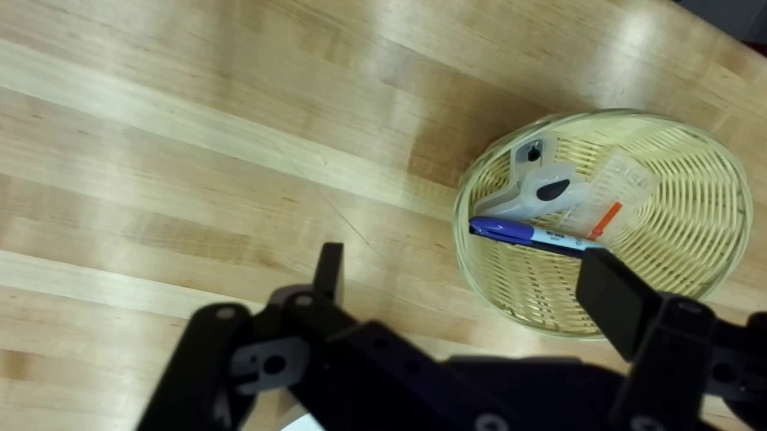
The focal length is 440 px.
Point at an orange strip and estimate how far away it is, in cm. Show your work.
Position in the image: (597, 231)
Edge pixels: (590, 240), (620, 203)
Size in the image = sqrt((620 - 590)^2 + (240 - 203)^2) = 48 px
Physical size: about 3.7 cm
Depth = focal length * physical size / size in the image = 440 * 3.7 / 48 = 33.9 cm
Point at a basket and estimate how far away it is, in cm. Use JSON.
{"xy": [680, 246], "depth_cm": 35.7}
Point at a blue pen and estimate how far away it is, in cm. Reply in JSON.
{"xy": [512, 232], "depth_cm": 31.3}
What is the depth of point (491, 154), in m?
0.257
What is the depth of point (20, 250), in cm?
28.3
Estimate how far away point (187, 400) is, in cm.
8.2
